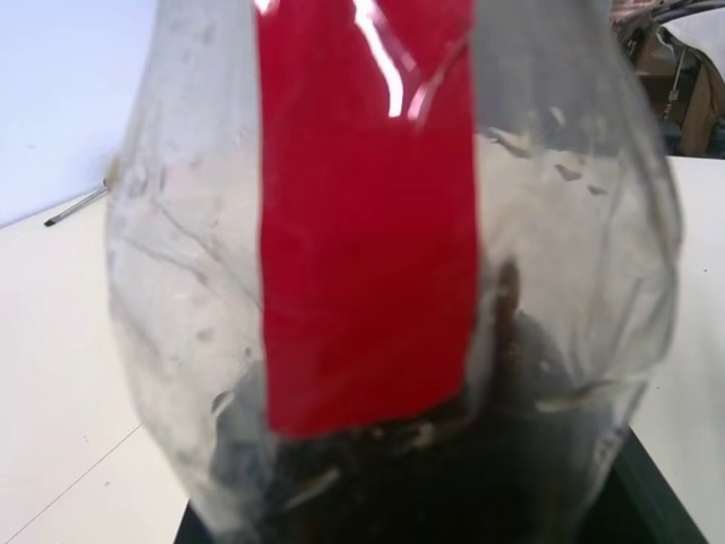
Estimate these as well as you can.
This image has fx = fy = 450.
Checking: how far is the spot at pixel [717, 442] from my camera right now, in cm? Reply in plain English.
Relative to the camera, the spot at pixel [717, 442] sits at a depth of 22.2 cm.
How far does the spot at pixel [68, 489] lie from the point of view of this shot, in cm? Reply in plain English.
The estimated depth of the spot at pixel [68, 489] from the camera is 23.1 cm.
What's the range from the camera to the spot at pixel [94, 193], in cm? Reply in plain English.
The distance between the lens and the spot at pixel [94, 193] is 59.9 cm.
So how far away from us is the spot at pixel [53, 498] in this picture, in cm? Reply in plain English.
The spot at pixel [53, 498] sits 22.7 cm from the camera.
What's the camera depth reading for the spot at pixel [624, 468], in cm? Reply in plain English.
In this image, the depth of the spot at pixel [624, 468] is roughly 6.4 cm.
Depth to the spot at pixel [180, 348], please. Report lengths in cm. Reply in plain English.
From the viewpoint of this photo, the spot at pixel [180, 348] is 21.1 cm away.
